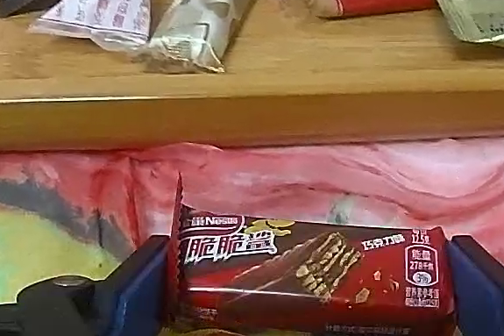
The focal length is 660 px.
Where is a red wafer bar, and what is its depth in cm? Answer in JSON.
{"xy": [238, 272], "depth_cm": 13.1}
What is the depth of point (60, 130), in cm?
19.7
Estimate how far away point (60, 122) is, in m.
0.195
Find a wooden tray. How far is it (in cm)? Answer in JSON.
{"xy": [365, 74], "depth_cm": 20.8}
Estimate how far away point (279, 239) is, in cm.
13.7
